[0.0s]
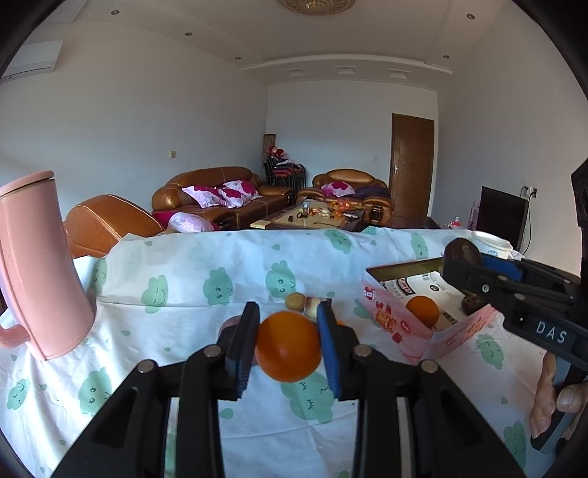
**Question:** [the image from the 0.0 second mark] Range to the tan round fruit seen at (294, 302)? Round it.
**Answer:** about 0.3 metres

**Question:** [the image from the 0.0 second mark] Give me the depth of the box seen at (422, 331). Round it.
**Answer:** about 0.2 metres

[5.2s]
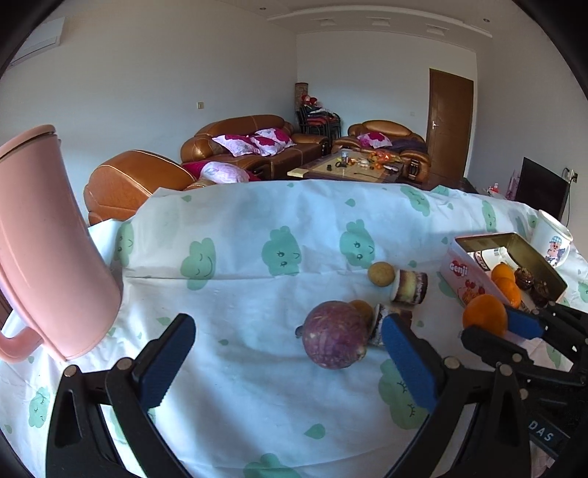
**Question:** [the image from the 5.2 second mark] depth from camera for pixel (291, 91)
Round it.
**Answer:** about 3.5 metres

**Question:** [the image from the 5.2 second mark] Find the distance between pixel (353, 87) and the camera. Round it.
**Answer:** about 3.2 metres

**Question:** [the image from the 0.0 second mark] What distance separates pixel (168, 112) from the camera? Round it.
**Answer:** about 2.1 metres

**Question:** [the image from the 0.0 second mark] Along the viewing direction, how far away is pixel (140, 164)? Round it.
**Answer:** about 2.0 metres

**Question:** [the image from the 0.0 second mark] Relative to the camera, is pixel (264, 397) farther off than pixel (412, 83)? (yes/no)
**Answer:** no

